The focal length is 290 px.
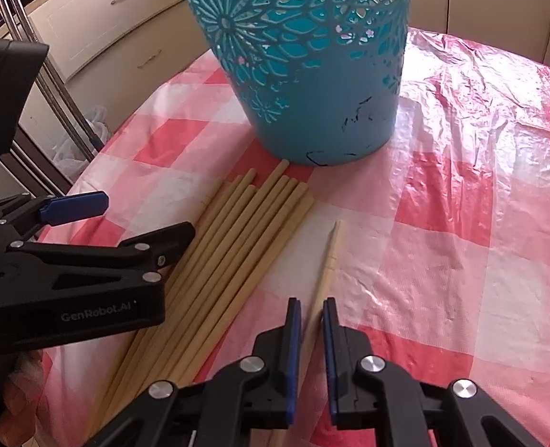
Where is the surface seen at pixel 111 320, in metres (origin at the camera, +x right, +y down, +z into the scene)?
(-0.060, 0.034, 0.091)

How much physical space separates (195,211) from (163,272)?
4.3 cm

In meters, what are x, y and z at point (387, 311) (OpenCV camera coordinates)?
(0.049, 0.038, 0.117)

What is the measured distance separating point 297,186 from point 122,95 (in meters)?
1.190

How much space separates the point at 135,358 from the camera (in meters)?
0.133

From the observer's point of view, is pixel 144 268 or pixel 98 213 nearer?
pixel 144 268

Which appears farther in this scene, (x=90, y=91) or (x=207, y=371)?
(x=90, y=91)

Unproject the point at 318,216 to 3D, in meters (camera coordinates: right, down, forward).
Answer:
(0.023, -0.004, 0.155)

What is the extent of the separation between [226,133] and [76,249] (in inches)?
5.70

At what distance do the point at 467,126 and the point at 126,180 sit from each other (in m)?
0.264

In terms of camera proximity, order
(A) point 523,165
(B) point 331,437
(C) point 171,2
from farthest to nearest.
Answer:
1. (C) point 171,2
2. (A) point 523,165
3. (B) point 331,437

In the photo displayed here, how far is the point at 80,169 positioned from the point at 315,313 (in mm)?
763

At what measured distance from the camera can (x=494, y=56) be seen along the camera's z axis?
20.7 cm

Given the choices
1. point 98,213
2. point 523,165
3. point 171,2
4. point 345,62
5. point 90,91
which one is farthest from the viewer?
point 171,2

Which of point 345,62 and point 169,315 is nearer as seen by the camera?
point 345,62

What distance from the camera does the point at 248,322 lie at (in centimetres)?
13.2

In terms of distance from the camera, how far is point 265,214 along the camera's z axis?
0.162 metres

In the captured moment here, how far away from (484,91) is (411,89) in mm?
66

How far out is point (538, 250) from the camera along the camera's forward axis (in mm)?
106

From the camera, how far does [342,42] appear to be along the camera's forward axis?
0.344 ft

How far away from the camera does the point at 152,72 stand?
1099mm

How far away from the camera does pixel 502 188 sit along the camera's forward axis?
0.132m

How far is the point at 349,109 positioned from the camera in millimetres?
137
